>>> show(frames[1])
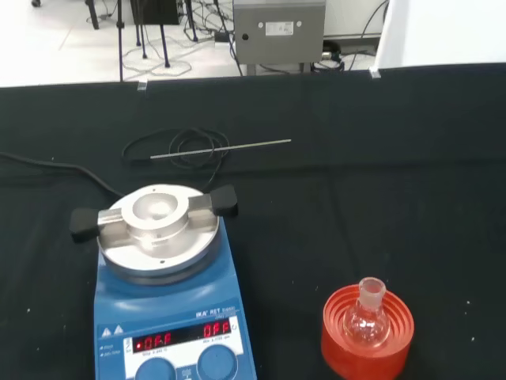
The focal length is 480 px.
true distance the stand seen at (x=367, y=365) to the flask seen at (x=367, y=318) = 4.6 cm
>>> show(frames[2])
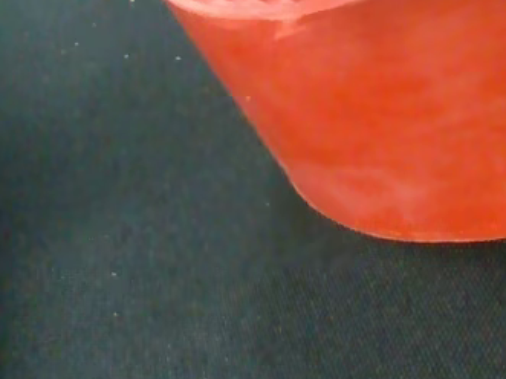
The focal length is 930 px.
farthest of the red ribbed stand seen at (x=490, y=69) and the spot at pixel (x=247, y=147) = The spot at pixel (x=247, y=147)
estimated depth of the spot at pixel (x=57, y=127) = 22.7 cm
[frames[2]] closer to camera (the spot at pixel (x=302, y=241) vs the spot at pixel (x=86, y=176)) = The spot at pixel (x=302, y=241)
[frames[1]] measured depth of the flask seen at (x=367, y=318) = 50.8 cm
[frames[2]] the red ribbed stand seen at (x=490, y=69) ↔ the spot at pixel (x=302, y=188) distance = 5.2 cm
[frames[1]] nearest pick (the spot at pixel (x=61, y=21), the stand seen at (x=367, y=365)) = The stand seen at (x=367, y=365)
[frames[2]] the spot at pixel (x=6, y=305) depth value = 19.2 cm
